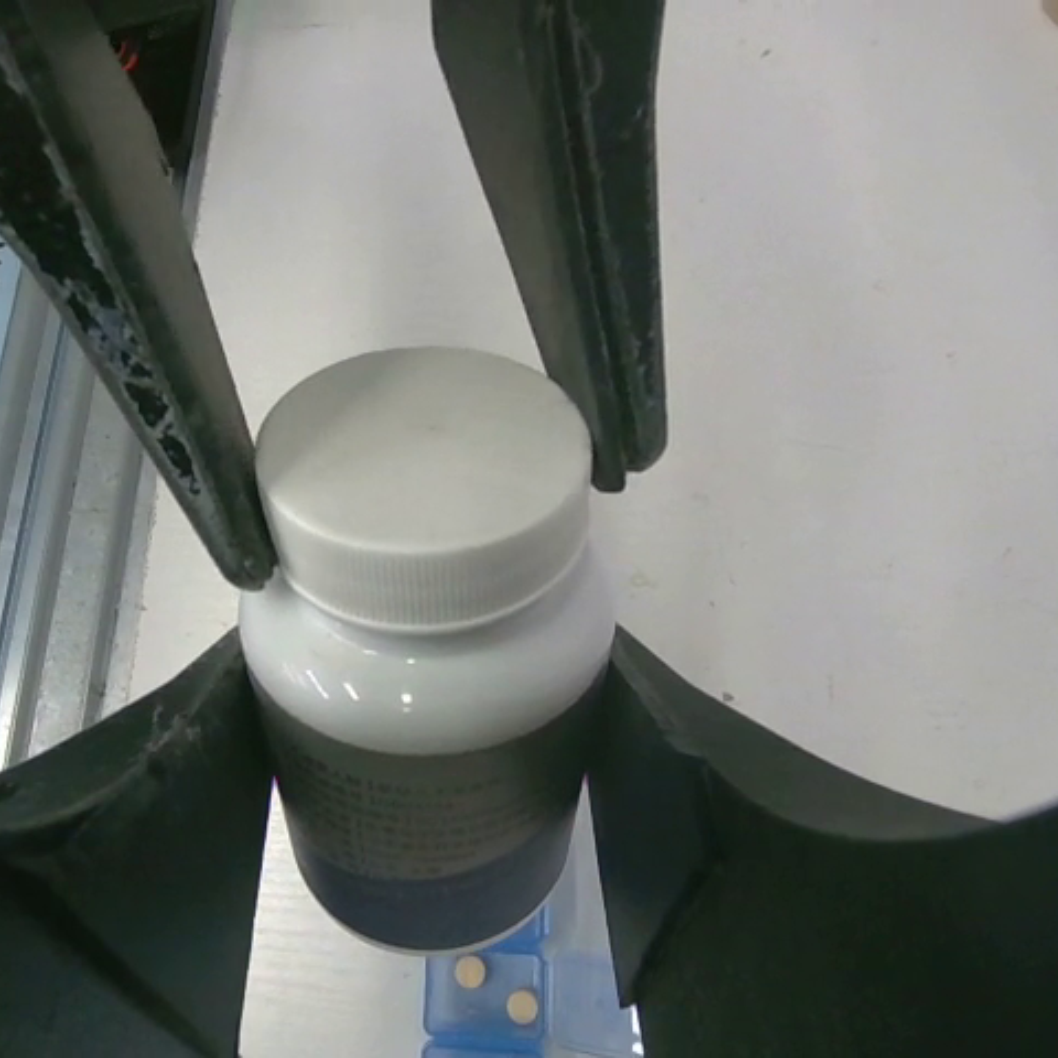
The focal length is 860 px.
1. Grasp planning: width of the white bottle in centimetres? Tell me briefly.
About 4.7 cm across.
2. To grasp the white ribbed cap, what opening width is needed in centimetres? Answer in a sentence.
That'd be about 3.6 cm.
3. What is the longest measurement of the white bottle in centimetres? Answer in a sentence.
I make the white bottle about 8.9 cm.
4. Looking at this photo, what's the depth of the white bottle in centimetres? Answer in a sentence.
It's roughly 9.6 cm from the lens.
